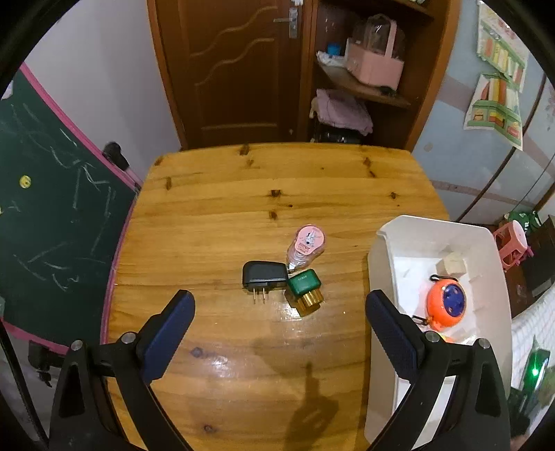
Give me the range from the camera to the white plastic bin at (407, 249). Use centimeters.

It's roughly 30.1 cm from the lens.

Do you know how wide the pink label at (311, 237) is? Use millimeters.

36 mm

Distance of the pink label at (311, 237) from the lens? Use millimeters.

Looks like 307 mm.

